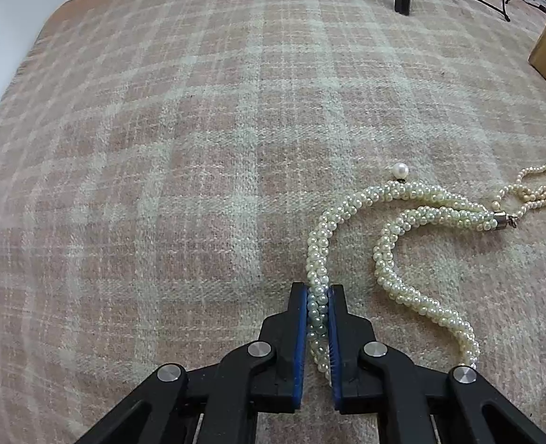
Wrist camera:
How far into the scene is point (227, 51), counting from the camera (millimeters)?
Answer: 183
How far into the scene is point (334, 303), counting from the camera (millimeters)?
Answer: 99
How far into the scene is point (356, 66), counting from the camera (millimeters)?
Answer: 168
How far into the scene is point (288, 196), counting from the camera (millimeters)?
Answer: 136
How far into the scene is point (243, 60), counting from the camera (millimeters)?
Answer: 176
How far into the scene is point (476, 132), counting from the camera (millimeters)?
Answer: 143
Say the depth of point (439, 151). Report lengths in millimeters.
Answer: 139
